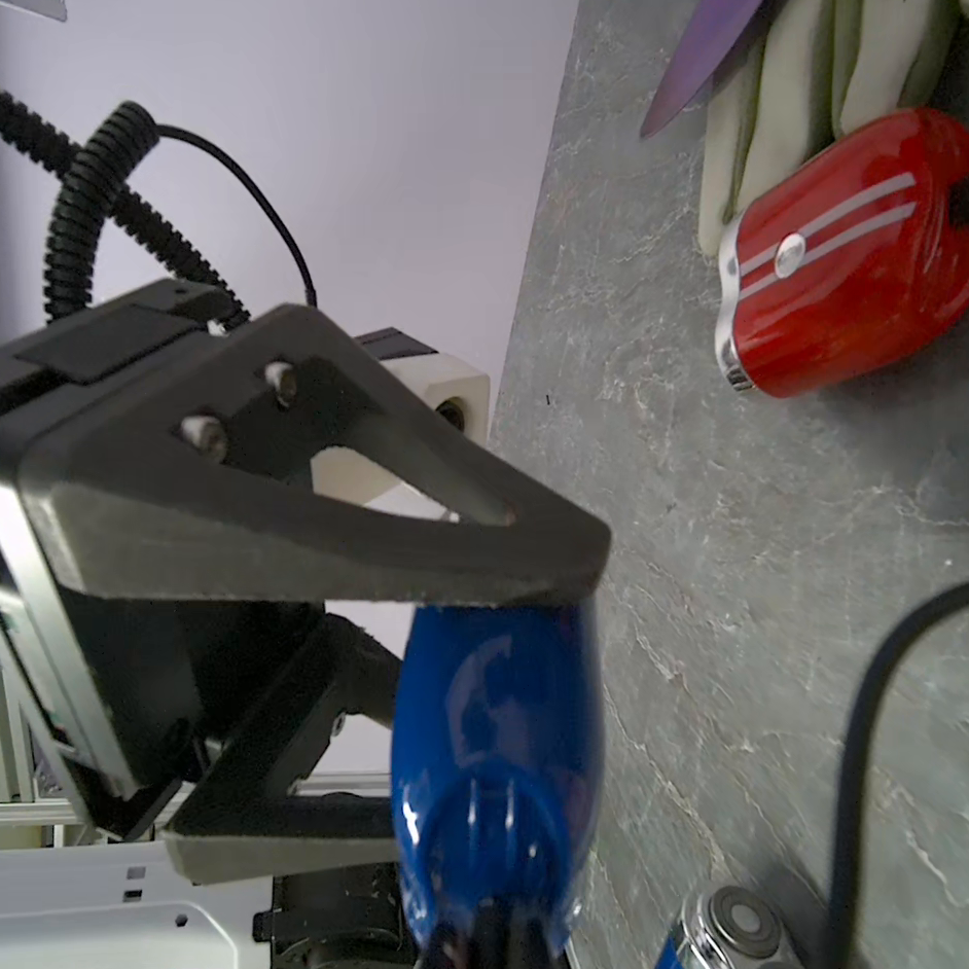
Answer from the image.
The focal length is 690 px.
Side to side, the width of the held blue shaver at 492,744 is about 30mm.
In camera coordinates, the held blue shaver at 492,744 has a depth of 93mm.
